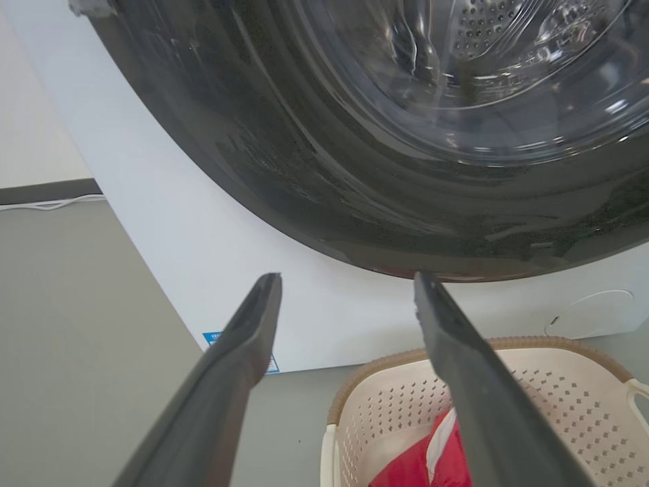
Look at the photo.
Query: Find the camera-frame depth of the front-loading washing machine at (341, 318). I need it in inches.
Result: Approximately 15.2 inches
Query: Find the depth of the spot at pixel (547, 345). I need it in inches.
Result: Approximately 13.2 inches
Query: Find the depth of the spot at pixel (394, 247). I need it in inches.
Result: Approximately 10.9 inches
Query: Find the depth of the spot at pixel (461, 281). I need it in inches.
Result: Approximately 11.8 inches
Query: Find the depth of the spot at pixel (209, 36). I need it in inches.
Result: Approximately 7.6 inches
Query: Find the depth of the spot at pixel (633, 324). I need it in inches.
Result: Approximately 17.8 inches
